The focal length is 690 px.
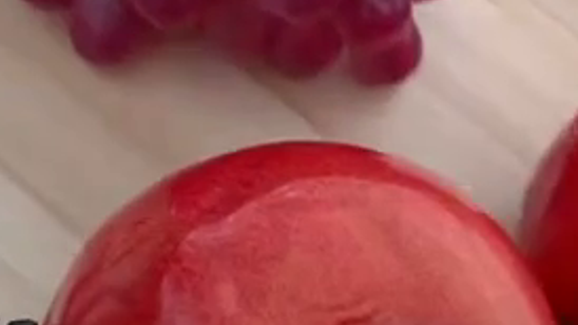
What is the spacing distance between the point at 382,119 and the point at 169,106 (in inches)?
1.94

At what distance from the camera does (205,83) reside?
15.7 cm

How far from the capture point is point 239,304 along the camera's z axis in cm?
7.9

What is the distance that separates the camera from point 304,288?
0.265ft

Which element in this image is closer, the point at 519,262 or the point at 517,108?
the point at 519,262

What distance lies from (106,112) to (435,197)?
85 mm

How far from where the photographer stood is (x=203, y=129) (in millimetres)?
153

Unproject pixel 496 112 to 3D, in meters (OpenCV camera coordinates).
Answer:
(0.049, -0.011, 0.170)

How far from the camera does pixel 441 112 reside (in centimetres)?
16.7

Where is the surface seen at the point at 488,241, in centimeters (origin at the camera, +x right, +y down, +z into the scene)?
(2.5, 1.0, 9.0)

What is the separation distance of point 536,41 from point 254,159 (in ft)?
0.372

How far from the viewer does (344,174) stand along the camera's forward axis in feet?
0.295

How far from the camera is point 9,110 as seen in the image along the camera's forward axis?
0.146 meters

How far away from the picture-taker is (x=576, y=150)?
0.385 feet

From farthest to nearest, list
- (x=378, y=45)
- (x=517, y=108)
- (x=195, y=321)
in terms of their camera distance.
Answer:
(x=517, y=108), (x=378, y=45), (x=195, y=321)

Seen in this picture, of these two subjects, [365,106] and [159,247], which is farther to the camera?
[365,106]

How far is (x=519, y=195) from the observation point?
0.533ft

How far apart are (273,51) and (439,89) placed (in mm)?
43

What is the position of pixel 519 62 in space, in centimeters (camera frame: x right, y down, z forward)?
(5.6, -2.4, 17.7)

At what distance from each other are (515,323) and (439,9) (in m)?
0.111

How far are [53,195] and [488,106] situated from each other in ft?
0.338

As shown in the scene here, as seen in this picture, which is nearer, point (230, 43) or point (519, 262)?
point (519, 262)

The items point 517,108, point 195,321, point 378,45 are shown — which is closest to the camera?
point 195,321
